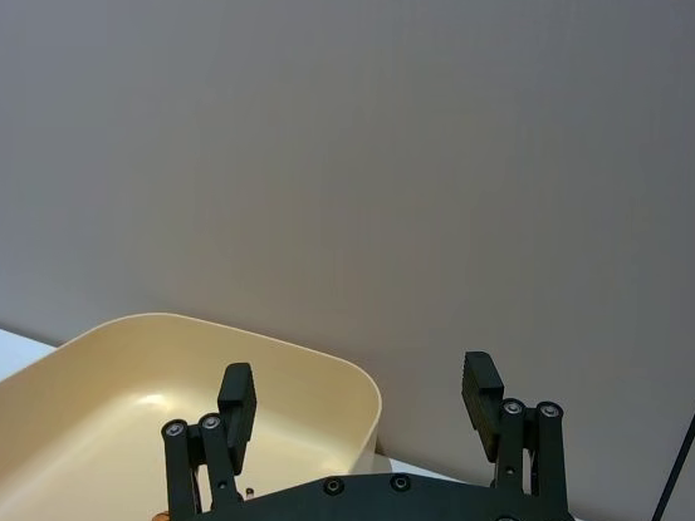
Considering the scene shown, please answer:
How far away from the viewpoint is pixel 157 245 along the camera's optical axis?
0.411 metres

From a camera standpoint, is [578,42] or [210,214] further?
[210,214]

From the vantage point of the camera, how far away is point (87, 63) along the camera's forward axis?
0.367 meters

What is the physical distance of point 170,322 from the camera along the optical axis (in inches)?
16.24

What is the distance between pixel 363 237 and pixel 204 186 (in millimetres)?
129

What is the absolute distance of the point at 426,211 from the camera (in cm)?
31.6

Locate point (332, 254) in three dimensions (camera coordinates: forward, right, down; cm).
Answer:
(35.3, -1.1, -0.4)

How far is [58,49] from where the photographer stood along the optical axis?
0.371m

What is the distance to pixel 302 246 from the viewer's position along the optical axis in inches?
14.15

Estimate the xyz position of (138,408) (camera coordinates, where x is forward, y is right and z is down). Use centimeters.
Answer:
(42.1, -17.9, 12.7)

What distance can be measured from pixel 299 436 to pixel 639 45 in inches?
13.50

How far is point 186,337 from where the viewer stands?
0.412 m

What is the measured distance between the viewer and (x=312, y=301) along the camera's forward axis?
0.374 meters

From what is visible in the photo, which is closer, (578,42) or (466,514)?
(466,514)

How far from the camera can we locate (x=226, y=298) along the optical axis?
0.405 metres

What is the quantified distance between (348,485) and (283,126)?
0.262m

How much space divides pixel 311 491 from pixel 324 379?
0.263 metres

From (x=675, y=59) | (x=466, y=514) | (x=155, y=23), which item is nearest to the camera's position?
(x=466, y=514)

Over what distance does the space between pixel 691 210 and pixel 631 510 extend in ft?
0.713

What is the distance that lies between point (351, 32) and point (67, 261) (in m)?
0.342

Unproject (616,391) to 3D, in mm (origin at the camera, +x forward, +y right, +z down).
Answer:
(311, 172, 84)

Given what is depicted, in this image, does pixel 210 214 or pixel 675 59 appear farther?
pixel 210 214

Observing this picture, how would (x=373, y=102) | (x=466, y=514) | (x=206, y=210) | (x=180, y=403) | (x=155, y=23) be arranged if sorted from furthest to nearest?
1. (x=180, y=403)
2. (x=206, y=210)
3. (x=155, y=23)
4. (x=373, y=102)
5. (x=466, y=514)
